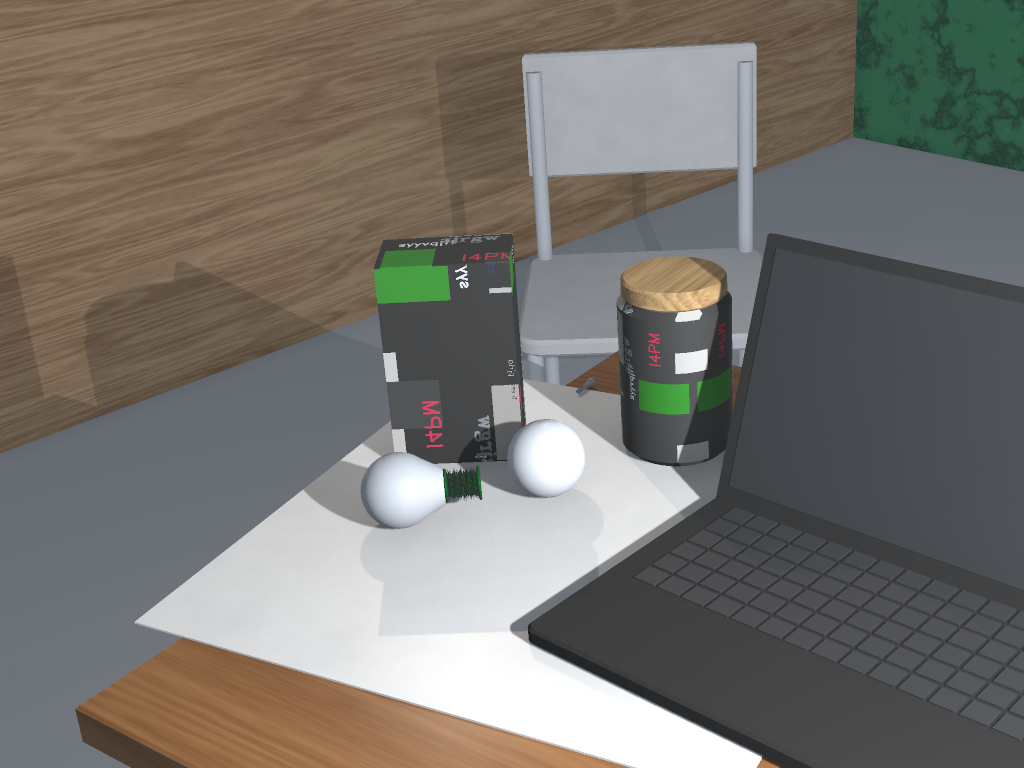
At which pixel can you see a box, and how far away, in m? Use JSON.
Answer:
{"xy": [451, 346], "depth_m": 1.107}

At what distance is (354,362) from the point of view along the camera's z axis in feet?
11.880

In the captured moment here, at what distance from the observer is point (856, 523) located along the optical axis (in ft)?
3.218

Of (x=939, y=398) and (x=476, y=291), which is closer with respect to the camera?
(x=939, y=398)

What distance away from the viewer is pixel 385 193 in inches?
149.67

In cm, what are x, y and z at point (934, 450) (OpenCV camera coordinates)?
(26.6, 4.2, 94.3)

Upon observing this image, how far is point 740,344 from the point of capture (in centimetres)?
248.5

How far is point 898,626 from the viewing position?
0.895m

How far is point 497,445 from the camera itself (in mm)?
1140

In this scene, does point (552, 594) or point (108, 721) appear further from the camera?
point (552, 594)

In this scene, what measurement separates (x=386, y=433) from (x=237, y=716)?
36.1 cm

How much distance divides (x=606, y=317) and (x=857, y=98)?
2.707 metres

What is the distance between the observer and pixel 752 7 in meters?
4.516

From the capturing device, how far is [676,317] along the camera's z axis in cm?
106.5

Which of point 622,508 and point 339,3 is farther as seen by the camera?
point 339,3

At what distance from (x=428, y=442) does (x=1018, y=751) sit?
50.6cm

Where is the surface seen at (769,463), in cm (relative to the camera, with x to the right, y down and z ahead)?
(17.6, 5.4, 102.4)

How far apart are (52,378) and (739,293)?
5.223 ft

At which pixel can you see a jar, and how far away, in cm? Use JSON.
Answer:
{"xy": [675, 360], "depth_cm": 107.7}
